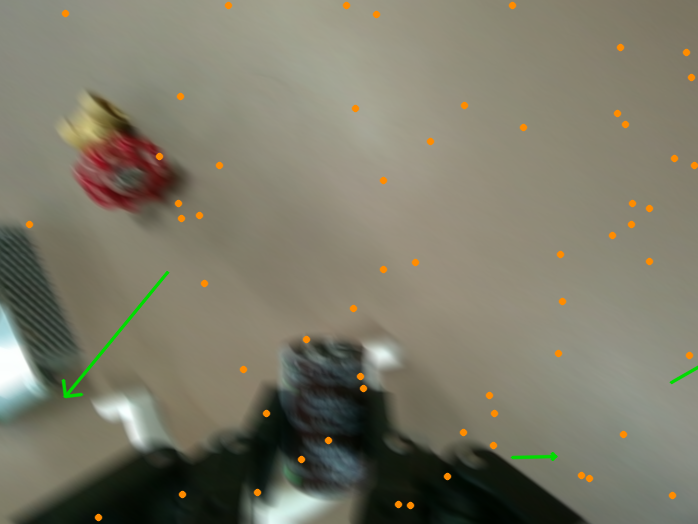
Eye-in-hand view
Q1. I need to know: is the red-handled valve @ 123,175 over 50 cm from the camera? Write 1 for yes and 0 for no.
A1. 0

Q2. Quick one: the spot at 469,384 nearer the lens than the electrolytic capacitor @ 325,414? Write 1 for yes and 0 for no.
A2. 0

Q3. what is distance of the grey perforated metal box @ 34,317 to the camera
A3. About 28.6 cm from the camera.

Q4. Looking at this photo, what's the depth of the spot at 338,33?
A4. It's about 25.5 cm away.

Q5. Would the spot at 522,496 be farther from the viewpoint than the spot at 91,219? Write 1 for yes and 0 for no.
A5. 0

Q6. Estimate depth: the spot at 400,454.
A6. Depth: 11.4 cm.

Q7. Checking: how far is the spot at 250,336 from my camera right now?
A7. About 27.5 cm from the camera.

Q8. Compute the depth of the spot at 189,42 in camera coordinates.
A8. Approximately 27.6 cm.

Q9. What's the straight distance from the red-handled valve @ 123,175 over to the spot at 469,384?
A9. approx 24.1 cm

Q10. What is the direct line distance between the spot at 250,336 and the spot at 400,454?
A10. They're about 18.0 cm apart.

